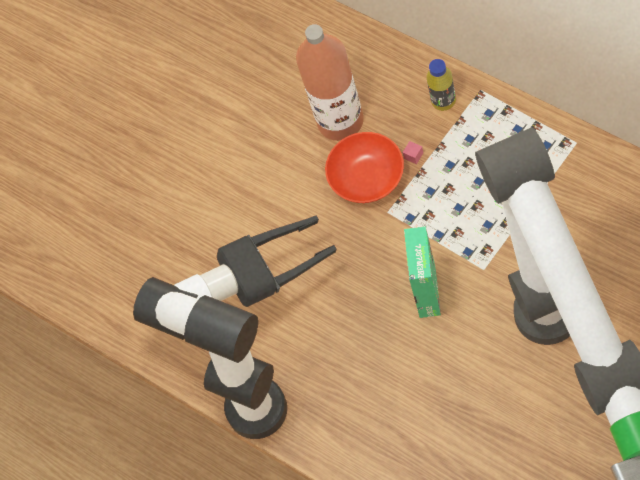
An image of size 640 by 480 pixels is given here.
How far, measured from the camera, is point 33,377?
394.3cm

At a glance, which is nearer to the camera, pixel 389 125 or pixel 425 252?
pixel 425 252

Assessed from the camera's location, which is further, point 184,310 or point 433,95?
point 433,95

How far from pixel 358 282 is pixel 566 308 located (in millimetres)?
528

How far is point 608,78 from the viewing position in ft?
11.351

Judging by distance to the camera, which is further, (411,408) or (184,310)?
(411,408)

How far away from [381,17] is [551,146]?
82.0cm

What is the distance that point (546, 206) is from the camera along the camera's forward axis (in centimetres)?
263.8

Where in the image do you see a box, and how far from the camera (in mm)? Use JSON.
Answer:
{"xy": [422, 272], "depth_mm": 2891}

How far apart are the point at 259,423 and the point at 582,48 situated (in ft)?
3.374

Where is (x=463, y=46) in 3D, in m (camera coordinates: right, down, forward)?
(0.307, -0.414, 3.723)

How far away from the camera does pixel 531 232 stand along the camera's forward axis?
2647 millimetres

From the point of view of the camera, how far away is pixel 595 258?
119.61 inches

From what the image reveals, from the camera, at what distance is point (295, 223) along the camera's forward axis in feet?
9.897

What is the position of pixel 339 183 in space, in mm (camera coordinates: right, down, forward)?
(35, -103, 3162)

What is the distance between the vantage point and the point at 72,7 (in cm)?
343.3

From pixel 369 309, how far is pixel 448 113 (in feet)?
1.344

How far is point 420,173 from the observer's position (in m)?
3.160

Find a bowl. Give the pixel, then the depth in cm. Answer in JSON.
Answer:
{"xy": [364, 167], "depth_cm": 317.9}
